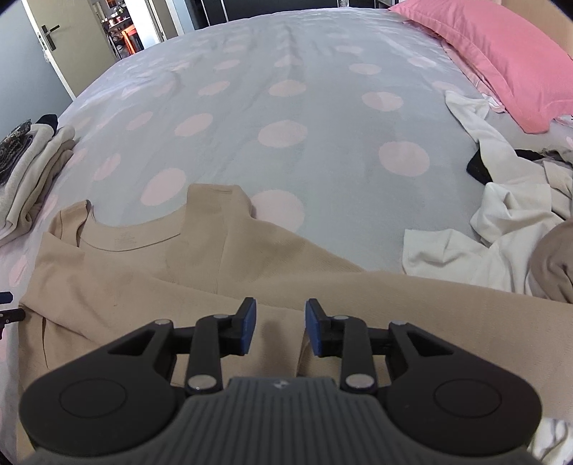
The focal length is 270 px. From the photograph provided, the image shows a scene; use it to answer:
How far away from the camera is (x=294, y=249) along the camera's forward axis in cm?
25.2

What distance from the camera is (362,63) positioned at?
48.1cm

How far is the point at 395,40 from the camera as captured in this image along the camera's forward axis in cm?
57.1

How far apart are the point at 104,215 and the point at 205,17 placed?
7.405 feet

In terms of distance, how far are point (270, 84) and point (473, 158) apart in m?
0.39

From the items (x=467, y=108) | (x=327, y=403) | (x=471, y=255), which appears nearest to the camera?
(x=327, y=403)

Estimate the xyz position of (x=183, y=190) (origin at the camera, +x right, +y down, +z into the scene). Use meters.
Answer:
(-0.132, -0.067, 0.332)

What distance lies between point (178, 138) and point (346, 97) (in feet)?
0.96

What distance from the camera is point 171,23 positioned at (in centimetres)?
240.6

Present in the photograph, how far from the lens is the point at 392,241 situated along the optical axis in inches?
9.87

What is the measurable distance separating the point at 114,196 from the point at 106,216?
0.04 metres

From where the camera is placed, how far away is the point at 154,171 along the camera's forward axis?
1.203 ft

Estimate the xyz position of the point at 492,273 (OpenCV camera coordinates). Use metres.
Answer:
(0.191, 0.030, 0.189)

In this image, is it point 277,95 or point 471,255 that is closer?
point 471,255

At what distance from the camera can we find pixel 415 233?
0.24 meters

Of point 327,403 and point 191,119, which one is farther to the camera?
point 191,119

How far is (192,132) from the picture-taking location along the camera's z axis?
0.41m

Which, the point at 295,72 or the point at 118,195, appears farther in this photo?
the point at 295,72

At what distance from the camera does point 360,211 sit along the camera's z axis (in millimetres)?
275

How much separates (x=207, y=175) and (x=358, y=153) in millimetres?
199

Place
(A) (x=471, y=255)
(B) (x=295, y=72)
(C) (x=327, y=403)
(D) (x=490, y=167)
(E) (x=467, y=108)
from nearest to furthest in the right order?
1. (C) (x=327, y=403)
2. (A) (x=471, y=255)
3. (D) (x=490, y=167)
4. (E) (x=467, y=108)
5. (B) (x=295, y=72)

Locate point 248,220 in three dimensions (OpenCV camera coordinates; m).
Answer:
(-0.034, -0.020, 0.260)

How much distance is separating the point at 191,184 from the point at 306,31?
0.73 m
